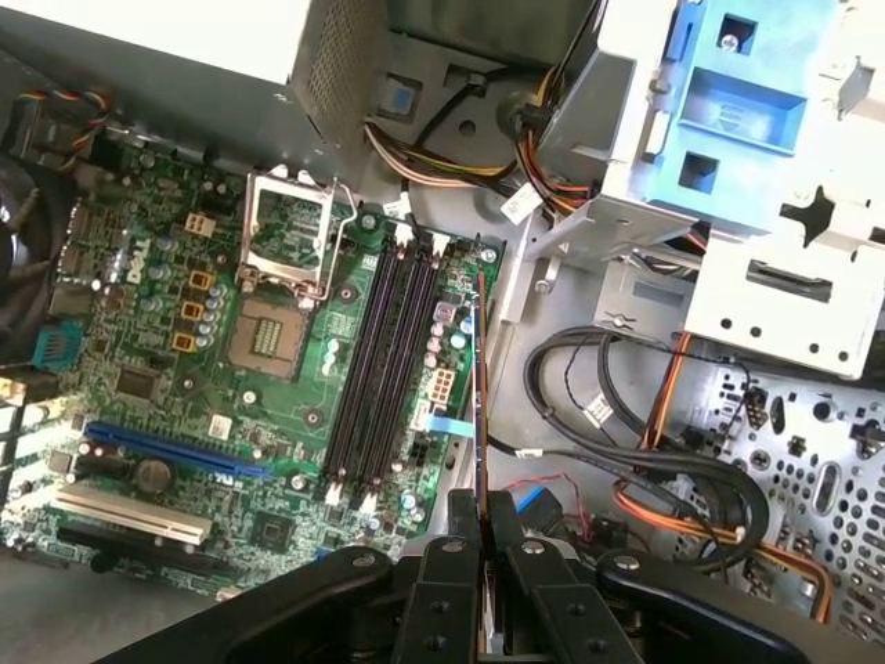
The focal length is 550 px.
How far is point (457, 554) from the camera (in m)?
0.107
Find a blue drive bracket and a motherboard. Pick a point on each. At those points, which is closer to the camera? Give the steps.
Blue drive bracket: pixel (739, 68), depth: about 16.3 cm
Motherboard: pixel (271, 332), depth: about 31.6 cm
Depths: 16.3 < 31.6
Closer to the camera: blue drive bracket
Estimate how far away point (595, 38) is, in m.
0.182
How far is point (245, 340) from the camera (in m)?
0.314
